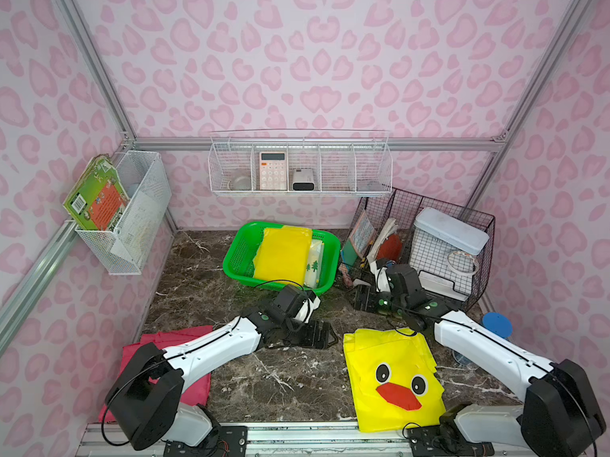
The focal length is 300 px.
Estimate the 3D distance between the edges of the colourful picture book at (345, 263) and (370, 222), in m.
0.21
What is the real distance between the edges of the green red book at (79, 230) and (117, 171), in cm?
18.6
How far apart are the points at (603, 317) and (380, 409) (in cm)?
56.6
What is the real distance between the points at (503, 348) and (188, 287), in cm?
92.7
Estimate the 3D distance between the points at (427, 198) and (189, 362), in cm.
85.7
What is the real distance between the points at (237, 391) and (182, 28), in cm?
96.8
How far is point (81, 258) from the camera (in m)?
0.77
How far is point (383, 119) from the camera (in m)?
0.93
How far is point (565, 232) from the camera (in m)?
0.79
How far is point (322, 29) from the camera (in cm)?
76.3
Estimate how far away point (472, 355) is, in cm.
52.5
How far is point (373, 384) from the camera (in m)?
0.83
